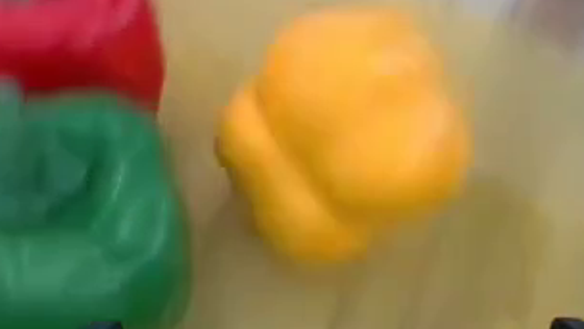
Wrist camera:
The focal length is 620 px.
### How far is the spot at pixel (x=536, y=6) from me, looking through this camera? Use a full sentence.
In camera coordinates, the spot at pixel (x=536, y=6) has a depth of 33.0 centimeters.

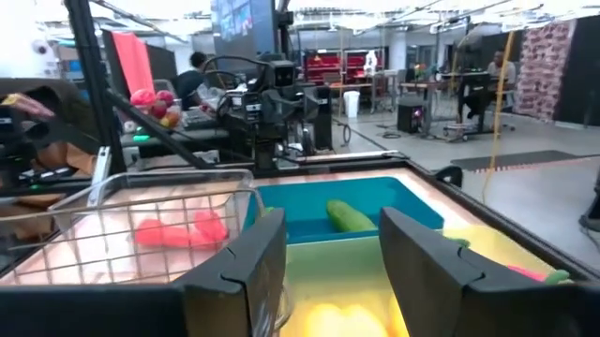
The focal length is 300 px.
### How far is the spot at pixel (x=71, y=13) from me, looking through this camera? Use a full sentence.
In camera coordinates, the spot at pixel (x=71, y=13) has a depth of 61.1 centimeters.

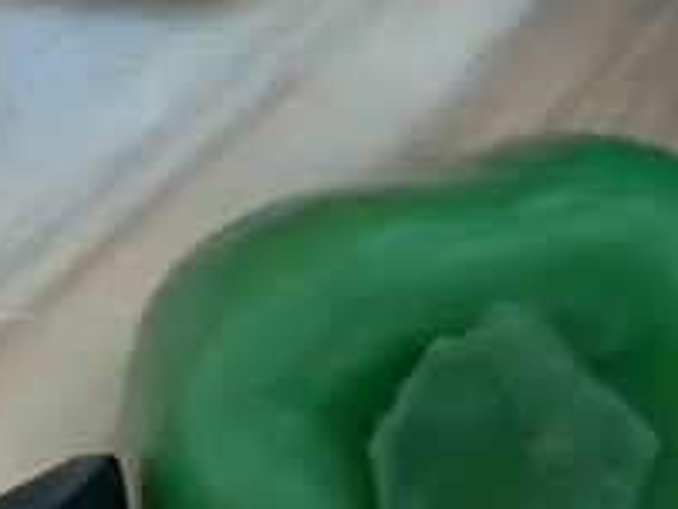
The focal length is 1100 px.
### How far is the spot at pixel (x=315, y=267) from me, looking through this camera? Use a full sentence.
In camera coordinates, the spot at pixel (x=315, y=267) has a depth of 9.3 centimeters.

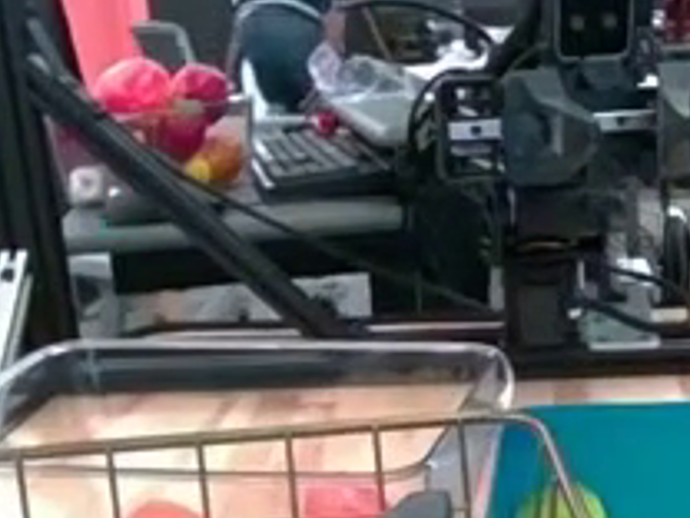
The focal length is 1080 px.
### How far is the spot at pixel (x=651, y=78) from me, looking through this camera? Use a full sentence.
In camera coordinates, the spot at pixel (x=651, y=78) has a depth of 59.8 centimeters.

